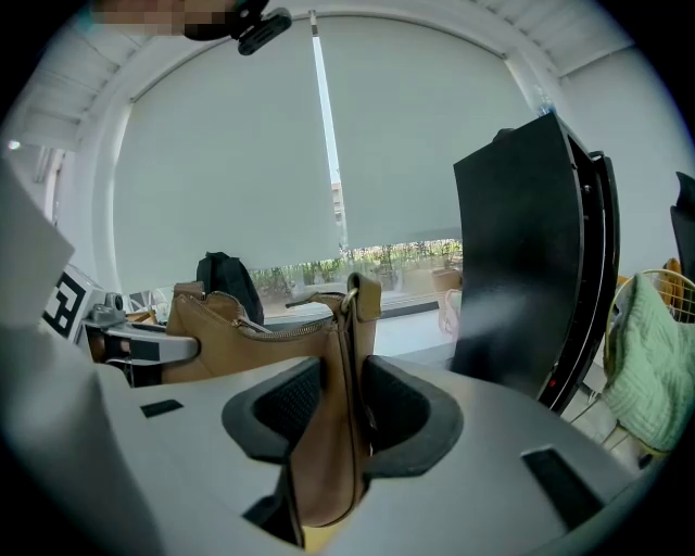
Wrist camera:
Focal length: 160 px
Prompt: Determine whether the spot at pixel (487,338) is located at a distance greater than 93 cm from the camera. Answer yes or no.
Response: no

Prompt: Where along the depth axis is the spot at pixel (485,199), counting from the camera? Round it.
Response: ~34 cm

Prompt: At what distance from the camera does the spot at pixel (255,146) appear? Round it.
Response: ~60 cm

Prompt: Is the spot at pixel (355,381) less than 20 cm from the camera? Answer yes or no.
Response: yes

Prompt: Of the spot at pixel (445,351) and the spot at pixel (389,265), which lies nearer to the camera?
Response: the spot at pixel (445,351)

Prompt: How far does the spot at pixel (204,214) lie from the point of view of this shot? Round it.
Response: ~65 cm

